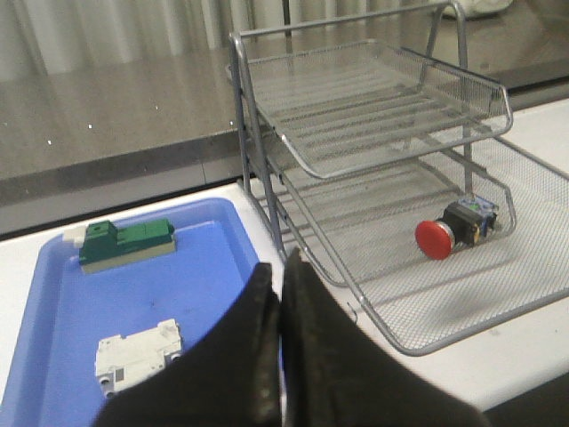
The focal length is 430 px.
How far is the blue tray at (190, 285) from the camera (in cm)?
48.8
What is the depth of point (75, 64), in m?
1.15
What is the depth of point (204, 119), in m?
0.76
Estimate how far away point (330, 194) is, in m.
0.68
